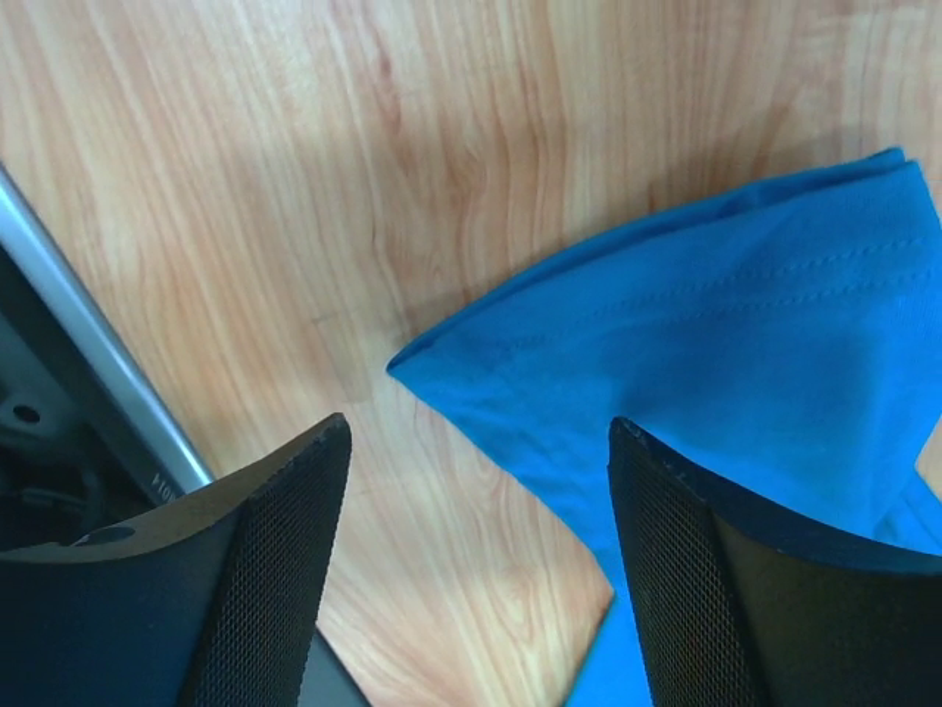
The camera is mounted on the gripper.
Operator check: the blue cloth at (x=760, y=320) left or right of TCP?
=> right
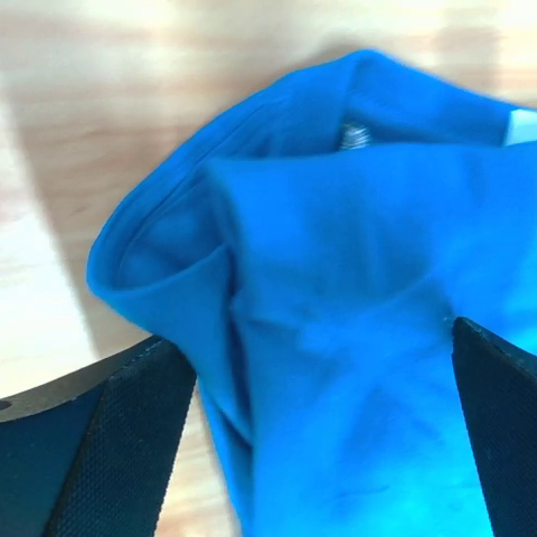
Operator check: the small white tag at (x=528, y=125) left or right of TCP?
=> right
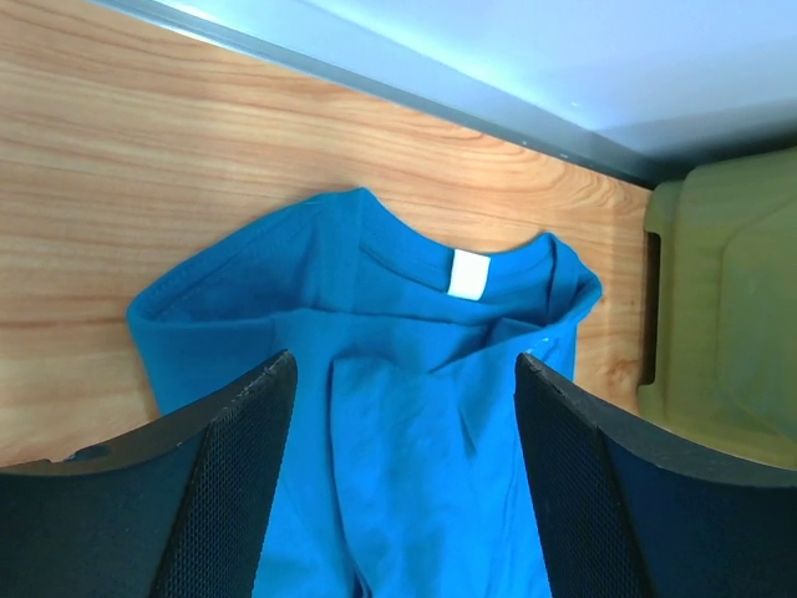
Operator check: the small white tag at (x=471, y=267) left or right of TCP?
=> right
